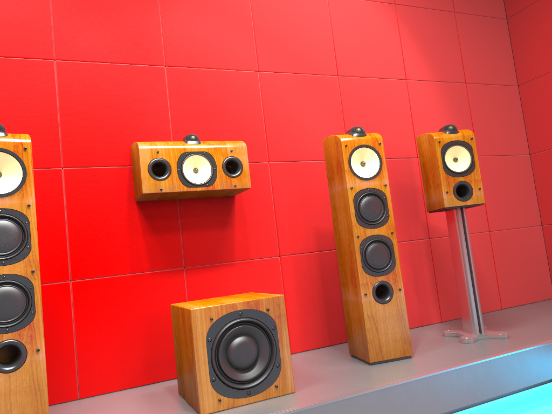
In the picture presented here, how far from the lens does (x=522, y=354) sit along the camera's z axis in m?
2.00

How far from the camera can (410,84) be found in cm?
300

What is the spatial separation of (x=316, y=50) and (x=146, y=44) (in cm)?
96

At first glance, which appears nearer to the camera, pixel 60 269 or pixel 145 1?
pixel 60 269

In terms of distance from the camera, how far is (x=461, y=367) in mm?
1865

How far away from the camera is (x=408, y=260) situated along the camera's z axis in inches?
111

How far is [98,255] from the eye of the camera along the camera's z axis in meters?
2.13

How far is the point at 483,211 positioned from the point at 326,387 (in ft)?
6.13

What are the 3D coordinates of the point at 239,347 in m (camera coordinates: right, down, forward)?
(-0.13, 0.50, 1.70)

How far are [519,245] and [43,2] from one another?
311 cm

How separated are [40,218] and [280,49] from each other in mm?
1512

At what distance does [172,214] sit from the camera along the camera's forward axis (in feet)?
7.51

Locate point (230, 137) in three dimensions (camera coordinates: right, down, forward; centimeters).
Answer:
(-23, -36, 246)

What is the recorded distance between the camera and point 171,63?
2.39 metres

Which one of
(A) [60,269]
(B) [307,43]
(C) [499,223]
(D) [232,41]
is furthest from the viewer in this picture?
(C) [499,223]

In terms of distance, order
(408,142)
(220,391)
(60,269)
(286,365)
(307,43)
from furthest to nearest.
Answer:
1. (408,142)
2. (307,43)
3. (60,269)
4. (286,365)
5. (220,391)

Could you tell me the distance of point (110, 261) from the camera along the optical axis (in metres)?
2.15

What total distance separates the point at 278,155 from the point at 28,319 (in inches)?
57.5

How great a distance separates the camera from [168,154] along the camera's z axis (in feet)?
6.84

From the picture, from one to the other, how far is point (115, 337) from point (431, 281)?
1802 millimetres

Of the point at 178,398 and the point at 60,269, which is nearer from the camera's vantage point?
the point at 178,398

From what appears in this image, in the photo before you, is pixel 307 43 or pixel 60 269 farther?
pixel 307 43

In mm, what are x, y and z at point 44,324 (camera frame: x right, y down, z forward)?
(-973, 493, 2010)
